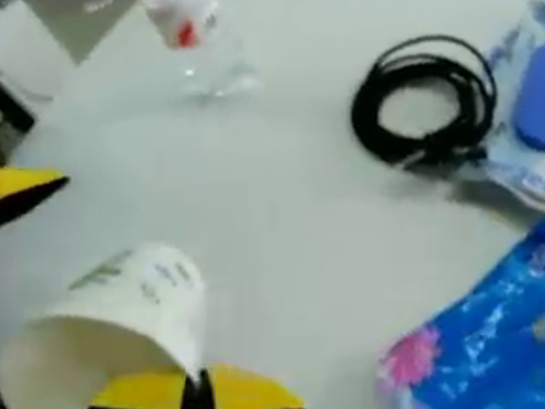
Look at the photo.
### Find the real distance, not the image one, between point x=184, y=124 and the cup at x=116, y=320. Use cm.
That's roughly 29.4 cm.

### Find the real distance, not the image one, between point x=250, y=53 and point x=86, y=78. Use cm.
That's roughly 28.2 cm.

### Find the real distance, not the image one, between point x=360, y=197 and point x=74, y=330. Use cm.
That's roughly 20.1 cm.

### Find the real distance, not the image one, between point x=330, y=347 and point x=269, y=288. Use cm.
That's roughly 5.5 cm.

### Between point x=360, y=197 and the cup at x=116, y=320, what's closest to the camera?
The cup at x=116, y=320 is in front.

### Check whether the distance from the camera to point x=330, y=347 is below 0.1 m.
no

